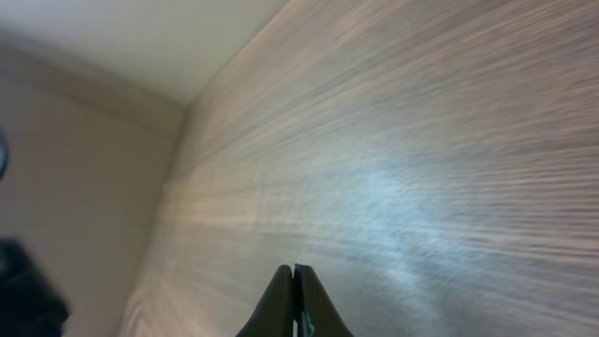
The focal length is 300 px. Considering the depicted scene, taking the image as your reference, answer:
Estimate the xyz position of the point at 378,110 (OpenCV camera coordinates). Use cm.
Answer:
(6.8, -4.7, 25.1)

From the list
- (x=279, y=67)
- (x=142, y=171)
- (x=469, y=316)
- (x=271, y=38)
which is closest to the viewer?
(x=469, y=316)

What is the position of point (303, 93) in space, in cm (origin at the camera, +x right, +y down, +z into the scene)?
(0.9, -9.0, 36.7)

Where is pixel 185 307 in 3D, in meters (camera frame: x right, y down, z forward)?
(-0.169, 0.213, 0.461)

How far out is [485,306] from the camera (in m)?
0.147

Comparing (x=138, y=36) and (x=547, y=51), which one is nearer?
(x=547, y=51)

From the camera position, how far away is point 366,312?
200 millimetres

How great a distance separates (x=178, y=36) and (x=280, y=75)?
0.366 m

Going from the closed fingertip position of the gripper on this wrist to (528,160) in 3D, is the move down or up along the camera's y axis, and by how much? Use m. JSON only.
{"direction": "up", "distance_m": 0.039}

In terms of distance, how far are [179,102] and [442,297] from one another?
3.102 ft

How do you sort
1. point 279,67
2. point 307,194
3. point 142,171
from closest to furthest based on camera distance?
point 307,194, point 279,67, point 142,171

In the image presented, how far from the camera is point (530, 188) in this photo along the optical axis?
14.7cm

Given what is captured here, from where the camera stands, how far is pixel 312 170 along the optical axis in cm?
30.2

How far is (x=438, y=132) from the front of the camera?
0.650ft

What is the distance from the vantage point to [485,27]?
194mm

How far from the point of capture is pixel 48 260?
2.467 ft

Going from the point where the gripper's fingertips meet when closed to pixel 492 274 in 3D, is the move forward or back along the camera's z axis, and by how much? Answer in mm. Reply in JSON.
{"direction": "forward", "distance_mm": 53}

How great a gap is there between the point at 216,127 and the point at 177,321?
1.178 feet

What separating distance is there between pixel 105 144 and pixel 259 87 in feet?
1.958

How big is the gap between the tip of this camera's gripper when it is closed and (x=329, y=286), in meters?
0.153

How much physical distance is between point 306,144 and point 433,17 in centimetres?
16.1

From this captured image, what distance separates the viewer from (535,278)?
0.134 m

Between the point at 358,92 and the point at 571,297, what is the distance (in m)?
0.206

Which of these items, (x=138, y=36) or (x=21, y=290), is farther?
(x=138, y=36)

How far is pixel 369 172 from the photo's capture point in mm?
238

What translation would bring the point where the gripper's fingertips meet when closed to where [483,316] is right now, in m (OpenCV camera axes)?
(0.091, 0.037, 0.051)

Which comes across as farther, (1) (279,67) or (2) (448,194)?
(1) (279,67)
